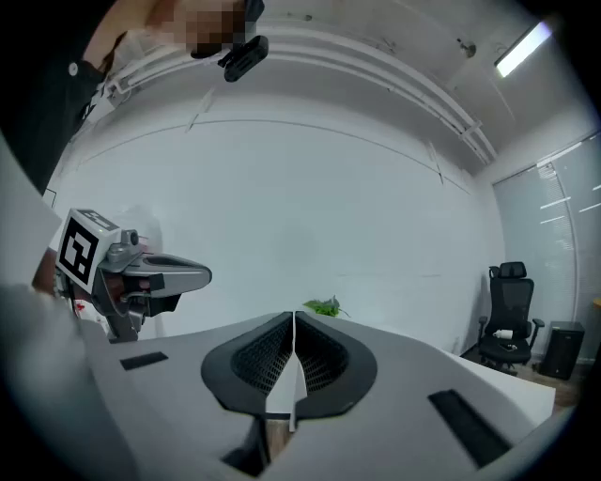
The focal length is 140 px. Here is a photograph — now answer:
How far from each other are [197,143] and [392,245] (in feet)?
5.174

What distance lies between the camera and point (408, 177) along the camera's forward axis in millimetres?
993

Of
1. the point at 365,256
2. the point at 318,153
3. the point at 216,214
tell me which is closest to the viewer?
the point at 216,214

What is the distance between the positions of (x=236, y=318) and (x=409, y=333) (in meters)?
1.178

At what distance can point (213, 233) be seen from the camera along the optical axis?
0.726 m

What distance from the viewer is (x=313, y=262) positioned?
774mm

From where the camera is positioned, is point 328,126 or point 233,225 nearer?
point 233,225

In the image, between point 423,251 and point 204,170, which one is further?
point 423,251

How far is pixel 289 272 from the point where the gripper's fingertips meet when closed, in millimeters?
656

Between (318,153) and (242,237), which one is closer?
(242,237)

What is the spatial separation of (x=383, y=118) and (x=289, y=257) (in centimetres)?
171.5

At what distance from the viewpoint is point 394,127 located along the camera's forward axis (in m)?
1.105

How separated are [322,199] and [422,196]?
3.085 feet

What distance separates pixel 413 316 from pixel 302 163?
1.332 meters

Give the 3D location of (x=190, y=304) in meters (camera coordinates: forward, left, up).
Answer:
(0.638, 0.613, -0.369)

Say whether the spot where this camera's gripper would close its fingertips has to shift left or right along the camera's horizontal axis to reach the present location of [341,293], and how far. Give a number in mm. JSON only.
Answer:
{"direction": "right", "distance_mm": 246}

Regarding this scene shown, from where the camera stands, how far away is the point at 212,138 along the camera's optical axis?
0.821 meters

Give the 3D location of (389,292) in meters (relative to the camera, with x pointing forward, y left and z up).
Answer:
(0.797, -0.581, -0.347)

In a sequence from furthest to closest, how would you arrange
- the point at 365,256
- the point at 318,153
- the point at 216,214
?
the point at 318,153 > the point at 365,256 > the point at 216,214

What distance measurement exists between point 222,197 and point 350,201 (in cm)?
79.8

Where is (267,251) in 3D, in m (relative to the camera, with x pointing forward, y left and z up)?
(0.751, 0.174, -0.066)

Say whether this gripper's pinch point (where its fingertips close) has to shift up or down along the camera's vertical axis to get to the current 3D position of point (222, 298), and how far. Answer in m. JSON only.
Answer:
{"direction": "down", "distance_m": 0.265}

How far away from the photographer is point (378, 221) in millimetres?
874

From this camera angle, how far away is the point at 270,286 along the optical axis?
0.721 metres

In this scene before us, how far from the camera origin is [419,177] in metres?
1.016

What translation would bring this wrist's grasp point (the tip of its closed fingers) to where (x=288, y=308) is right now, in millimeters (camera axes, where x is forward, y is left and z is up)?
(605, 50, -319)

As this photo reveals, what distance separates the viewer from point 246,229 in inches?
29.75
